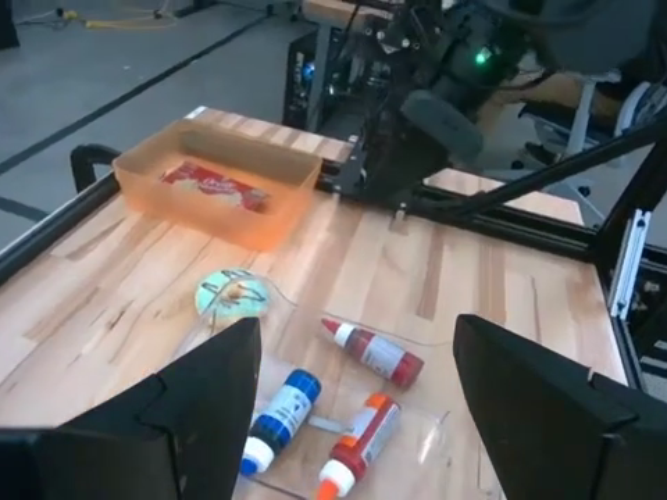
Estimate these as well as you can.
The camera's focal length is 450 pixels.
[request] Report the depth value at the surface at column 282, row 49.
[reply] 168.5 in
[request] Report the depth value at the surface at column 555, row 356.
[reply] 3.3 in
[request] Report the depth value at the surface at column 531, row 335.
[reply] 22.6 in
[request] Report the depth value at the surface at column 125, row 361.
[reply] 18.1 in
